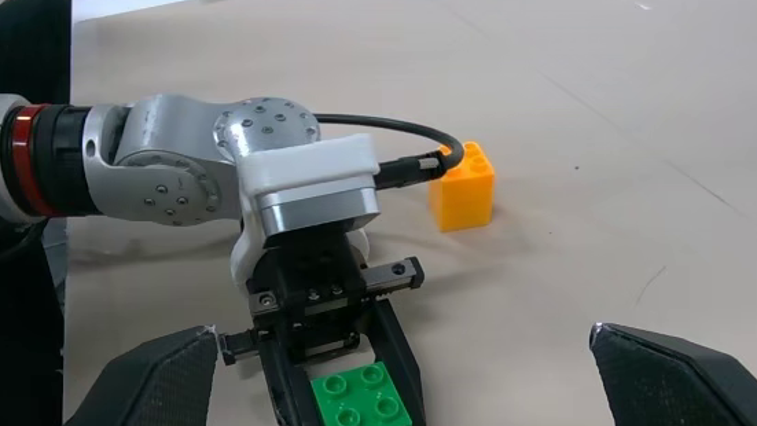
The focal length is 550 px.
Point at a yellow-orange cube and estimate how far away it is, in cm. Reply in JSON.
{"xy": [462, 194], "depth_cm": 30.2}
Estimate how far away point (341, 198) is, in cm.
20.2
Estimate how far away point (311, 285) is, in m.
0.225
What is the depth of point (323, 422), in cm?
19.9
